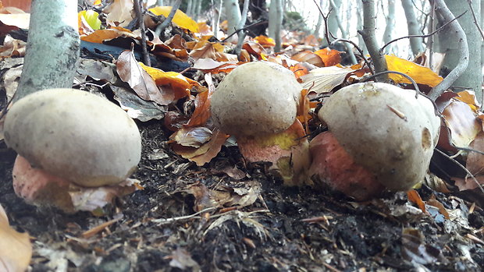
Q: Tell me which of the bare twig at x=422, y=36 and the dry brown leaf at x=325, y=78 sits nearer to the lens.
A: The bare twig
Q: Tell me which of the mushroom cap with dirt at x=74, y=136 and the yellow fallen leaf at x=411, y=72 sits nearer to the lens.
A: The mushroom cap with dirt
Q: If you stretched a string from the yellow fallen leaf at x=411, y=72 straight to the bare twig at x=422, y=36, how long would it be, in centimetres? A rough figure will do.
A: Approximately 5 centimetres
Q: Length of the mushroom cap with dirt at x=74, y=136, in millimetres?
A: Approximately 88 millimetres
